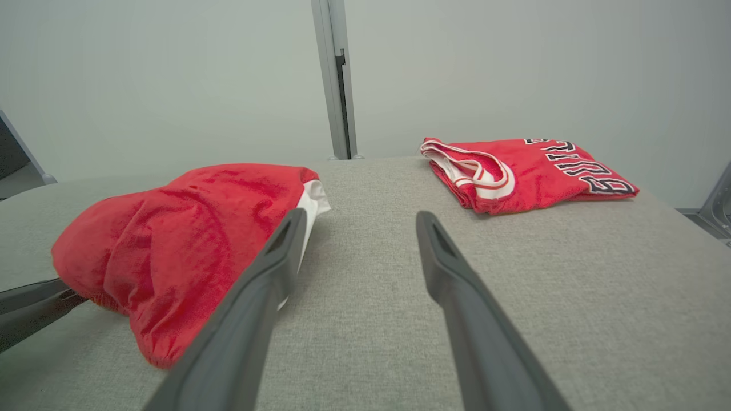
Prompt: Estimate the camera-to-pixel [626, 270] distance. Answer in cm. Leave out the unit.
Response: 22.9

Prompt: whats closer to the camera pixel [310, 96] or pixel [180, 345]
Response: pixel [180, 345]

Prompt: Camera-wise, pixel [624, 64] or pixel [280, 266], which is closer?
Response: pixel [280, 266]

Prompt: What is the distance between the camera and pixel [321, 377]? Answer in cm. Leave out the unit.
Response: 17.8

